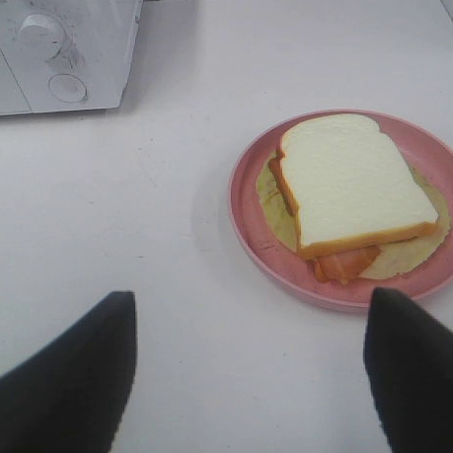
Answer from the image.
**side-to-side offset of the round pink plate at pixel x=256, y=231 from fingertips
Round it.**
Best guess: 0.01 meters to the right.

**How far ahead along the tool axis is the sandwich at pixel x=354, y=187 from the TCP? Round it.**
Approx. 0.26 meters.

**Where does the sandwich at pixel x=354, y=187 sit laterally compared with the fingertips? Round it.**
It comes to 0.09 meters to the right.

**find the forward offset of the round pink plate at pixel x=256, y=231 from the fingertips along the approach axis
Round it.**
Still 0.28 meters.

